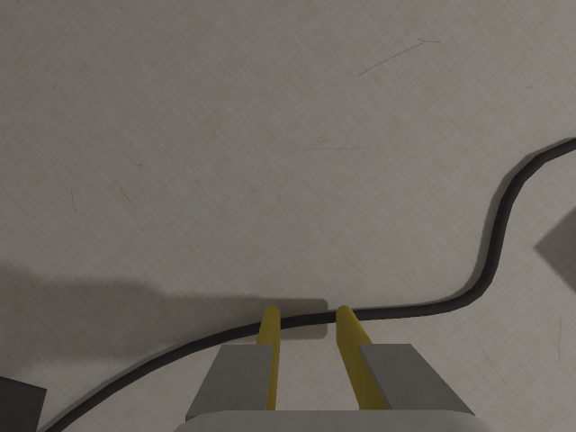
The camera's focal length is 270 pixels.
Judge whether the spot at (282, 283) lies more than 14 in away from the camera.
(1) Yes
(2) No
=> 2
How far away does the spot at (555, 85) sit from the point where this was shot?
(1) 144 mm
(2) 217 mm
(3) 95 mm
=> 1
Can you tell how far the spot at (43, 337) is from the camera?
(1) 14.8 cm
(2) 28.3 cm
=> 1
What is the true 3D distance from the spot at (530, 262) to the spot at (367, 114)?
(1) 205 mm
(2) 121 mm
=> 2
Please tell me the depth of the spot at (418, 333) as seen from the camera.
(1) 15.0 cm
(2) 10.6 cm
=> 1
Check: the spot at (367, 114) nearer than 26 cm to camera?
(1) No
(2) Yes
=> 2
